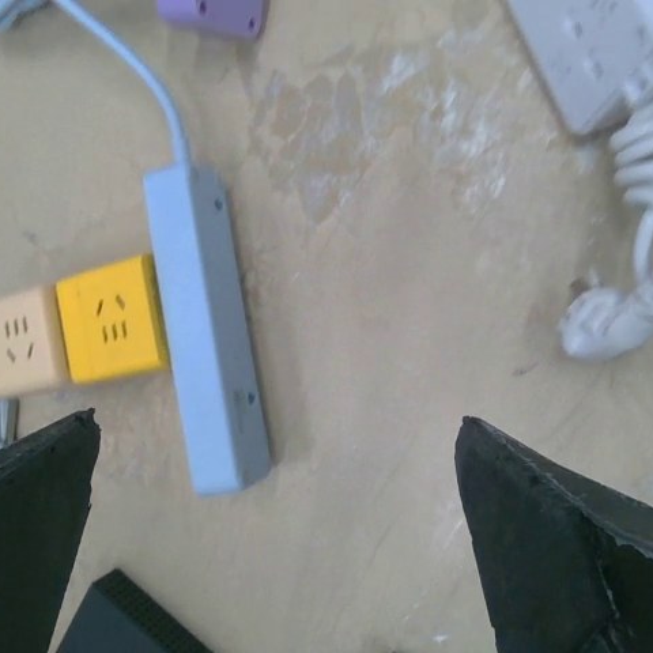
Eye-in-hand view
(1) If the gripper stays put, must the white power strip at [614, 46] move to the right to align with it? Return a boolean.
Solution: False
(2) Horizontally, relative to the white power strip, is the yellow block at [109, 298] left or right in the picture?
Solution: Left.
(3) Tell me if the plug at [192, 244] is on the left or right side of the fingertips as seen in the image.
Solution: Left.
